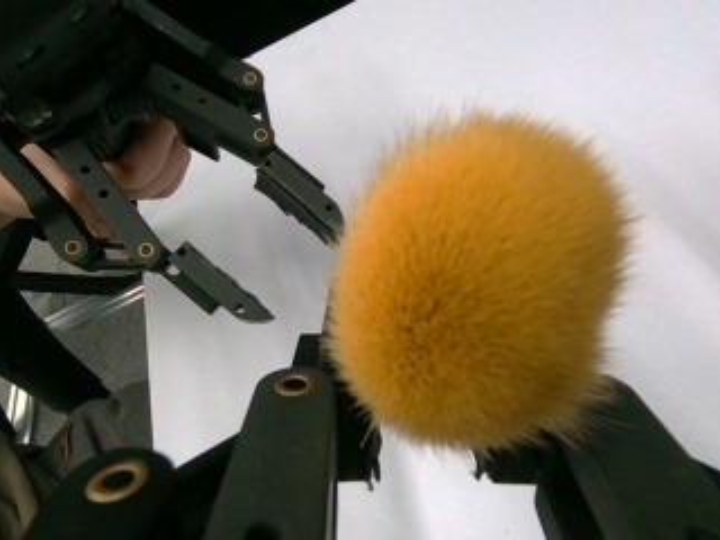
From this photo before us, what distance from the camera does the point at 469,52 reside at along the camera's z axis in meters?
0.36

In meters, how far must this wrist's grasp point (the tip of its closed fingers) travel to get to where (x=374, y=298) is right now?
0.05

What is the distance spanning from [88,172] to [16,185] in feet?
0.07

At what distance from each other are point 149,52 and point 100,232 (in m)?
0.07

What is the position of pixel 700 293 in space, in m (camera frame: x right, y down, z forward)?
(0.150, 0.010, 0.212)

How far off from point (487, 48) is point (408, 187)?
0.34 metres

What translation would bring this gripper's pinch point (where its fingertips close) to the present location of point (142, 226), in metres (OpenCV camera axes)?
(-0.085, -0.022, 0.057)

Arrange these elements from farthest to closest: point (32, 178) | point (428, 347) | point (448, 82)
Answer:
point (448, 82) > point (32, 178) > point (428, 347)

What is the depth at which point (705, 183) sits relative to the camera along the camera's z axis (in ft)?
0.78

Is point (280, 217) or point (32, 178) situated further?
point (280, 217)

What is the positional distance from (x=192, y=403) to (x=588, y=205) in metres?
0.26

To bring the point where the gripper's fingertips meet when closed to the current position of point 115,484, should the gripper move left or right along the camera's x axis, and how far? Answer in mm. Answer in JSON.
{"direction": "left", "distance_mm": 41}

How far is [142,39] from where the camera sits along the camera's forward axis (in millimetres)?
184

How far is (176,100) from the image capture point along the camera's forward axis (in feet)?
0.58

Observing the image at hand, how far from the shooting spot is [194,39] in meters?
0.18

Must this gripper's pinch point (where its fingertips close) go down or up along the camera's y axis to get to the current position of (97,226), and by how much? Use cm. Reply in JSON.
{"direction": "up", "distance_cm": 2.3}

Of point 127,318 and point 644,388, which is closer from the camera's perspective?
point 644,388

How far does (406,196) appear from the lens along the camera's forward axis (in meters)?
0.06

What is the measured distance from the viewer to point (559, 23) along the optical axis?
339 mm

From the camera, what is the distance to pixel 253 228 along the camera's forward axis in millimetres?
335

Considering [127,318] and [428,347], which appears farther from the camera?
[127,318]

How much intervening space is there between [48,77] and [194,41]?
0.05 meters

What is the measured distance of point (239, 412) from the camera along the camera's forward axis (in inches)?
10.37

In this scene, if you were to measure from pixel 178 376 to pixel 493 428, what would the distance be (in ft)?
0.87

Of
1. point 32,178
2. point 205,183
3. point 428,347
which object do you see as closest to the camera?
point 428,347

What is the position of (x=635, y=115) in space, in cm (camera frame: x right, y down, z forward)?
(15.7, -8.8, 27.4)

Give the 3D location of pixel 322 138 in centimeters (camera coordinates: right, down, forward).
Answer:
(-2.7, -9.7, 36.0)
